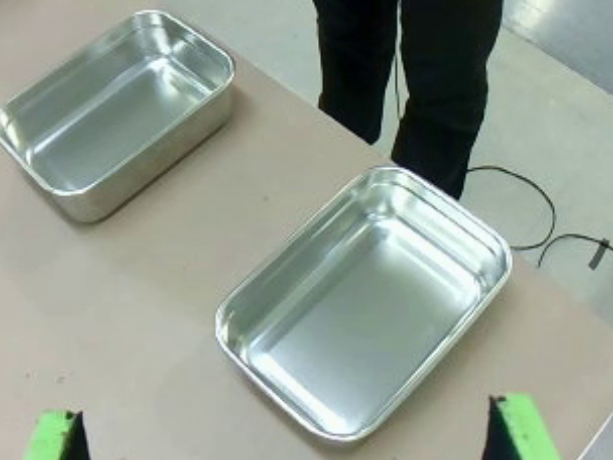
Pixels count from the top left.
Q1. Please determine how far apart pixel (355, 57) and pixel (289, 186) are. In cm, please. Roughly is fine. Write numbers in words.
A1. Eighty centimetres.

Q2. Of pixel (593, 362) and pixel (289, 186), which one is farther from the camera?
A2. Pixel (289, 186).

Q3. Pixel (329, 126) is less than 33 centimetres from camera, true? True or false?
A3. False.

